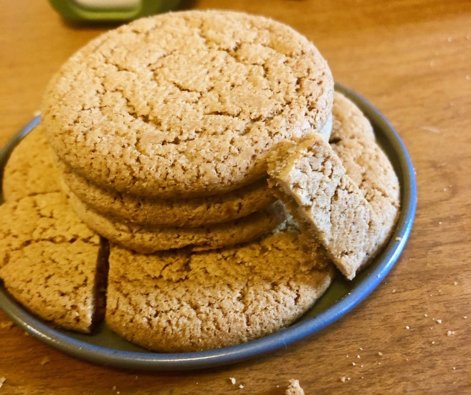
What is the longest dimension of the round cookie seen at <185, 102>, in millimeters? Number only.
82

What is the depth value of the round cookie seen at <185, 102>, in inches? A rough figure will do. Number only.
7

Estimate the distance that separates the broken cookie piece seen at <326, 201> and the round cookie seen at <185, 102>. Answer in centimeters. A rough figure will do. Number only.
5

